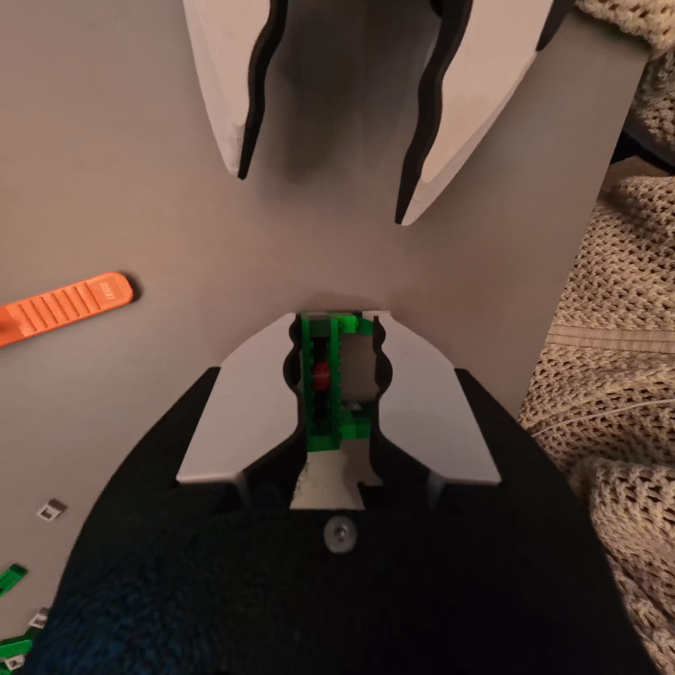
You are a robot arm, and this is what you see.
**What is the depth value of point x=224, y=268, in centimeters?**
14.1 cm

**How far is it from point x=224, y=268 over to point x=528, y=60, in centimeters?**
13.3 cm

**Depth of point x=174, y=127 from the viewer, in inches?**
5.0 in

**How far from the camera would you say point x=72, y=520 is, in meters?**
0.149 m

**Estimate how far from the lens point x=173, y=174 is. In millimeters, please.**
129 mm

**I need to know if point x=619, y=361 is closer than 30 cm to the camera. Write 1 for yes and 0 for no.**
1

